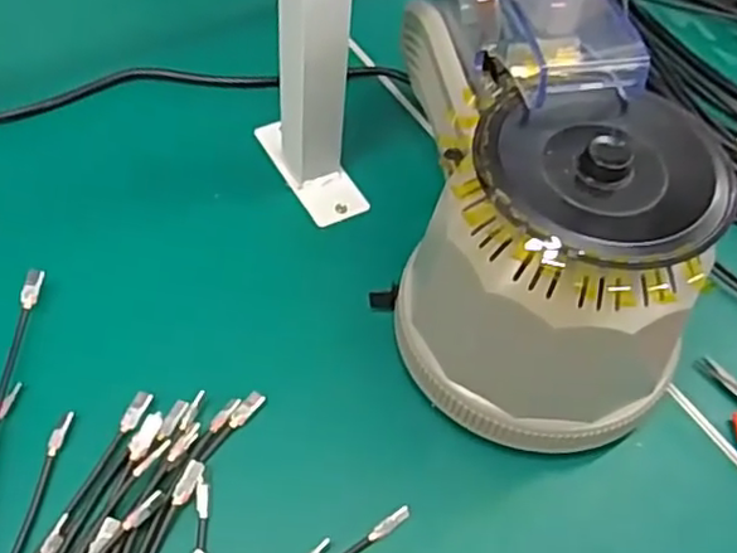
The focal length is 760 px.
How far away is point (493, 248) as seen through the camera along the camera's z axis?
35.2 centimetres

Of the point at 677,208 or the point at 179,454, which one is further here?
the point at 179,454

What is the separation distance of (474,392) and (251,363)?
134mm

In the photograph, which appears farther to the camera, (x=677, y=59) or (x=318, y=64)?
(x=677, y=59)

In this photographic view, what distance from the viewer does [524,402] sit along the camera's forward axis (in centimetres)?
39.1

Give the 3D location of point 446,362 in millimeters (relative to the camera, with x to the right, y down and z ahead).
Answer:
(42, 48, 408)

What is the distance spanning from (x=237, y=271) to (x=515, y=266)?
0.660 ft

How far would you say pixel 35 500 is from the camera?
382 millimetres

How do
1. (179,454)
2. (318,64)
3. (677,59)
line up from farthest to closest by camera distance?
(677,59) → (318,64) → (179,454)

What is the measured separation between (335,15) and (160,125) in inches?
7.05

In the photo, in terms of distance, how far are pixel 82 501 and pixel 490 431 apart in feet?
0.70

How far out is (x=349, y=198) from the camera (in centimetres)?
51.9

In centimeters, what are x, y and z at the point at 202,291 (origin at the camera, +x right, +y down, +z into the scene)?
(-10.1, 1.1, 47.1)

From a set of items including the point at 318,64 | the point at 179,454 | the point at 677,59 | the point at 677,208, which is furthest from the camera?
the point at 677,59

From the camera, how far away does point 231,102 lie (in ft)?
1.88

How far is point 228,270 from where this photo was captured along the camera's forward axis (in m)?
0.48

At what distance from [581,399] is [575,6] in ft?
0.79

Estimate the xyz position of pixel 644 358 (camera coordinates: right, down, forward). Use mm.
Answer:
(147, 45, 402)

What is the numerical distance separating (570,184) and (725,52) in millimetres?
421

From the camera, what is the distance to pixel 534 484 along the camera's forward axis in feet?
1.32

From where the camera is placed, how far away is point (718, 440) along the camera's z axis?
42.6 cm

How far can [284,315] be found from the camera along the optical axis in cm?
46.6
